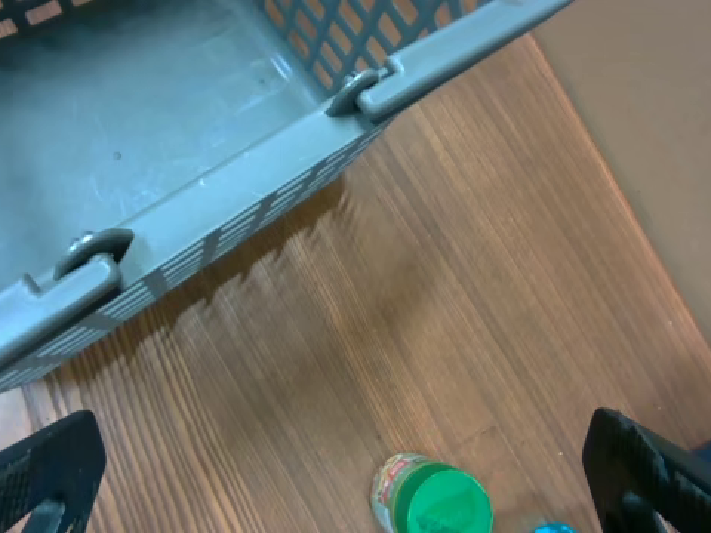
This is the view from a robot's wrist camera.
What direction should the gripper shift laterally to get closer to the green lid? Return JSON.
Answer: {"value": "right"}
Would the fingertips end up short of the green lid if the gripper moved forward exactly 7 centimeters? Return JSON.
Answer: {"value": true}
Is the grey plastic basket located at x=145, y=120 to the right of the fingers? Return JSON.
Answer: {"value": false}
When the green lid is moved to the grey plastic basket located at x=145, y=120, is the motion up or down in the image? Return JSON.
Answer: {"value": "up"}
